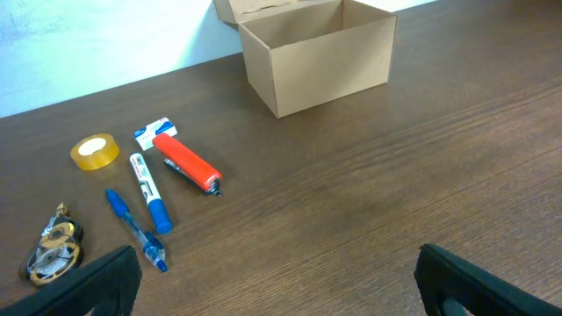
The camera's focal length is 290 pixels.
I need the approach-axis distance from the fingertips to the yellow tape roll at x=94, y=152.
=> 26.2 centimetres.
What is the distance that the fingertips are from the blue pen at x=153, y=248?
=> 21.0 centimetres.
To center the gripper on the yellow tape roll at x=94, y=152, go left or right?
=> Left.
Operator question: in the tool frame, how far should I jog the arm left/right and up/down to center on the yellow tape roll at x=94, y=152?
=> Left: 24.3 centimetres and down: 8.2 centimetres.
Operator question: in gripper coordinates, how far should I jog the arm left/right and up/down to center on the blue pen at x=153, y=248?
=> Left: 11.8 centimetres and down: 11.7 centimetres.
